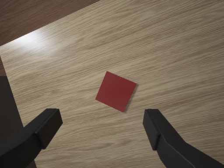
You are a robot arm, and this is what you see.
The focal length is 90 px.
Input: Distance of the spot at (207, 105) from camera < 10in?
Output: yes
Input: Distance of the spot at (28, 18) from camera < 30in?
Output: no
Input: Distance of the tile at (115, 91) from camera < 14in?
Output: yes
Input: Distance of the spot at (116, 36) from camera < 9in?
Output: yes
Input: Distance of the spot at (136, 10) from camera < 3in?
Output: no
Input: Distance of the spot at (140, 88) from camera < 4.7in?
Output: no
